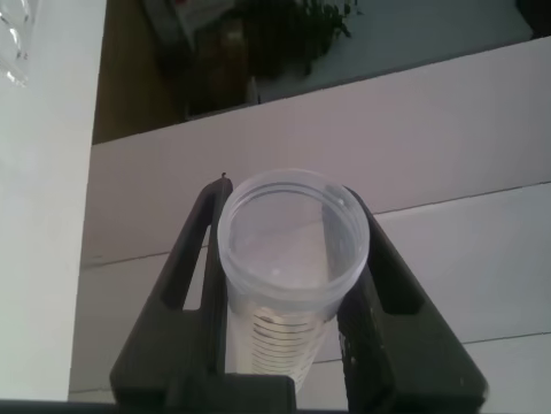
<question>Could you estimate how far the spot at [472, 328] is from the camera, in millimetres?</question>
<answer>1004 mm.</answer>
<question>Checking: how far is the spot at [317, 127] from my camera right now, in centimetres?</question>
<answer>115.0 cm.</answer>
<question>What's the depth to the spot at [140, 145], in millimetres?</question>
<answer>1168 mm.</answer>
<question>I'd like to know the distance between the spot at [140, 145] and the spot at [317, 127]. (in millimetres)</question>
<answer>561 mm.</answer>
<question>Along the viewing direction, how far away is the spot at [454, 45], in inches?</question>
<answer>140.9 in.</answer>
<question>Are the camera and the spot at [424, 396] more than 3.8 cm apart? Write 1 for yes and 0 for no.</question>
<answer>1</answer>
